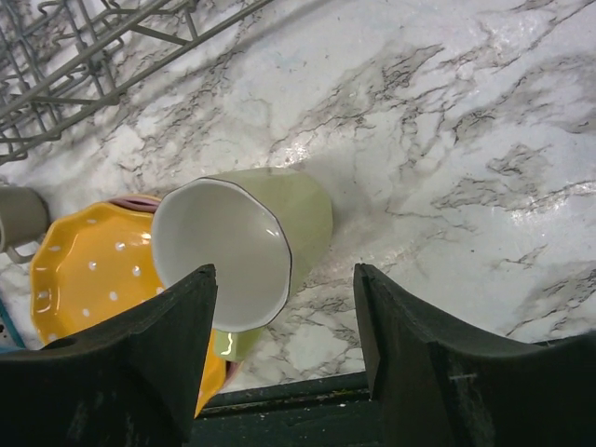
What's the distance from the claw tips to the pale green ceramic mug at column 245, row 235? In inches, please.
Approx. 3.7 inches

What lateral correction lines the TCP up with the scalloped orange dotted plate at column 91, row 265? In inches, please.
6.9 inches left

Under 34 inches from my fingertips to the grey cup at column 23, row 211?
Yes

